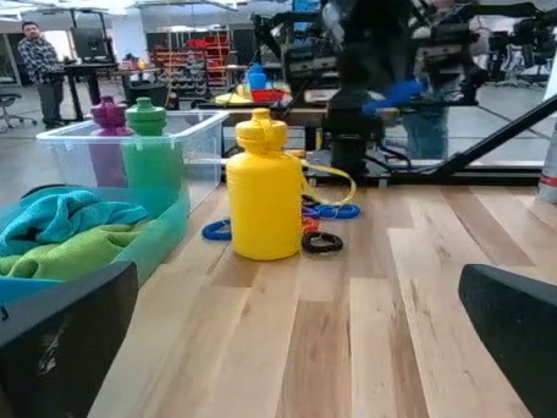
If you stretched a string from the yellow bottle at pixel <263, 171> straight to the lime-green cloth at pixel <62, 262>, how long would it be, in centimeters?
23.0
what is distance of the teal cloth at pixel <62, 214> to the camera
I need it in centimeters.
44.9
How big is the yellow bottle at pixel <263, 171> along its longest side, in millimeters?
181
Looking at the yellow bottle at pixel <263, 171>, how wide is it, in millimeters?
88
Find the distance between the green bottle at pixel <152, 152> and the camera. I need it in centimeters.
57.2
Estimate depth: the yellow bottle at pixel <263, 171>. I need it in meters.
0.448
